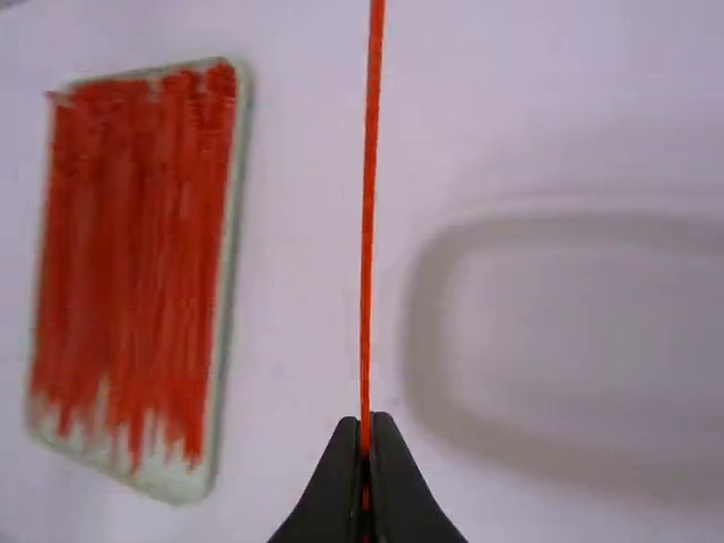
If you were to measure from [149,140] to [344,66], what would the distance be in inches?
7.81

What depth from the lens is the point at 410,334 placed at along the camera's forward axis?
0.26m

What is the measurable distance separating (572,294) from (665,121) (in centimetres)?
10.3

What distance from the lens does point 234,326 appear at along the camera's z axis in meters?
0.36

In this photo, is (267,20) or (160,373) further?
(160,373)

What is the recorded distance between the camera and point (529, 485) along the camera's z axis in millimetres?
256

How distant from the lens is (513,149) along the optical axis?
267mm

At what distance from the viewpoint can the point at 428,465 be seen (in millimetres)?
283

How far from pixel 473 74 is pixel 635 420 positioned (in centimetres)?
22.2

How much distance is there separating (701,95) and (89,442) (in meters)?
0.55

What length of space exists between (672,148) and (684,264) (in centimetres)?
6.1

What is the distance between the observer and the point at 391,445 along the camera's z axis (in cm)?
7.7

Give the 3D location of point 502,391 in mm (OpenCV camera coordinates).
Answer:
(83, 68, 263)

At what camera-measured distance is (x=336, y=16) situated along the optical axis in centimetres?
32.7

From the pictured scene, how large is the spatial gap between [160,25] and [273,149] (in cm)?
19.3

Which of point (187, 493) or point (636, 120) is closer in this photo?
point (636, 120)

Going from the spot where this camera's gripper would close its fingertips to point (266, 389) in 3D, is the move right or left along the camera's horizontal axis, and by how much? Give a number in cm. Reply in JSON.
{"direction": "left", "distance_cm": 7.6}

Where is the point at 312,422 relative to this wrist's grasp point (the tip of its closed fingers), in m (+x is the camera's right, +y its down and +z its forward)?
(-0.038, 0.071, 0.228)

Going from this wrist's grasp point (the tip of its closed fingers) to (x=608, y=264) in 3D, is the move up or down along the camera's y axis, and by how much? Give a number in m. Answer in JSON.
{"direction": "up", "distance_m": 0.042}

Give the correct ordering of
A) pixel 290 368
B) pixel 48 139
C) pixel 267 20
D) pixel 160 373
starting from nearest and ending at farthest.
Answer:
1. pixel 290 368
2. pixel 267 20
3. pixel 160 373
4. pixel 48 139

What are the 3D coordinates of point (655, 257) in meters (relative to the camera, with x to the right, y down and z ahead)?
(0.153, -0.010, 0.230)

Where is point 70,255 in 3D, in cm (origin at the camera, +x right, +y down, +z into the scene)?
(-29.7, -2.2, 44.6)

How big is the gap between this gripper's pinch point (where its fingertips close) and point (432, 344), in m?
0.18

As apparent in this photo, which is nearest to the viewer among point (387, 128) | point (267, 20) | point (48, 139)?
point (387, 128)

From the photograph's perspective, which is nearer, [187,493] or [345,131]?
[345,131]

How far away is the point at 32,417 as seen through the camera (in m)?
0.47

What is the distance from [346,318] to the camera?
0.31 m
